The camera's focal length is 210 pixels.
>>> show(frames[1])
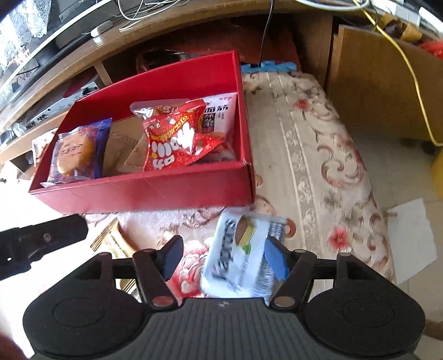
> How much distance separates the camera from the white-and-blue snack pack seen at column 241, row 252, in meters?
0.16
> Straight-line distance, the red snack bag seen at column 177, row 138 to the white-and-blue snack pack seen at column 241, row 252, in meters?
0.12
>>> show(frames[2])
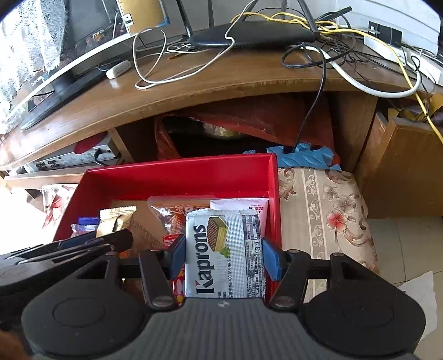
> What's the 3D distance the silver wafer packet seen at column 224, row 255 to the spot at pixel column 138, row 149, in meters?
0.28
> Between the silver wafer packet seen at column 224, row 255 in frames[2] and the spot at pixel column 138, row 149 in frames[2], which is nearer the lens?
silver wafer packet seen at column 224, row 255 in frames[2]
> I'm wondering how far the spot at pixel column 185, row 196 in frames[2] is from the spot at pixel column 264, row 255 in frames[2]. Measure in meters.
0.16
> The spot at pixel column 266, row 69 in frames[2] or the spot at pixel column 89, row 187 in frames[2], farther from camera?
spot at pixel column 89, row 187 in frames[2]
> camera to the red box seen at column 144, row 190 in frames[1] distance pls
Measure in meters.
0.17
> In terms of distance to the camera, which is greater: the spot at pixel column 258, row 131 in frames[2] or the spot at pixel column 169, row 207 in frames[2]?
spot at pixel column 258, row 131 in frames[2]
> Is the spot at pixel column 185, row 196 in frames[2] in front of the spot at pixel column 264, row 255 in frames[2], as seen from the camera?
No.
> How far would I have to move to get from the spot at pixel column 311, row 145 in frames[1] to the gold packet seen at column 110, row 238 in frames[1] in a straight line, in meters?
0.25
